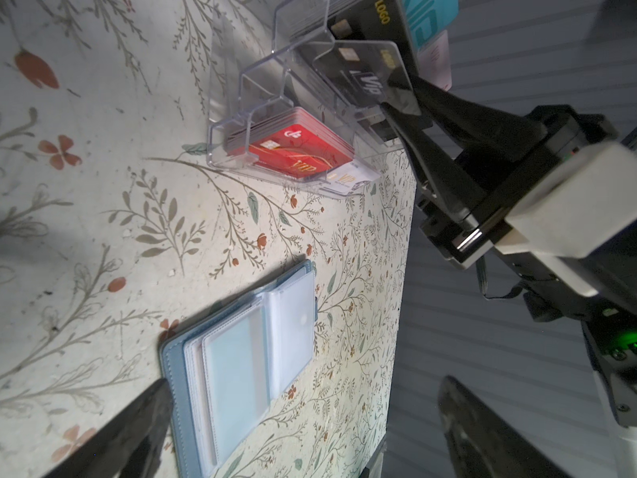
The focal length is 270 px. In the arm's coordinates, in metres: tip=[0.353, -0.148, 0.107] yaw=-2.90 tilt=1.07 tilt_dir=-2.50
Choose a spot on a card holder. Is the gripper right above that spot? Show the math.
Card holder: pixel (235, 363)
Spot straight below the gripper: (148, 332)
Error right in the picture ~ 0.050 m
Error up in the picture ~ -0.038 m
Picture right, in the arm's axes = (cos(yaw), sin(yaw)) = (cos(-2.90), sin(-2.90)) = (-0.971, -0.239)
Picture up, in the arm's axes = (-sin(yaw), cos(yaw)) = (0.239, -0.971)
Move = error right * picture right + error up * picture up = 0.050 * (-0.971, -0.239) + (-0.038) * (0.239, -0.971) = (-0.058, 0.025) m
Target = tip + move = (0.353, -0.148) + (-0.058, 0.025) = (0.295, -0.123) m
Distance to move = sqrt((-0.058)**2 + 0.025**2) = 0.063 m
Lined up (within 0.02 m)? 0.063 >= 0.02, so no
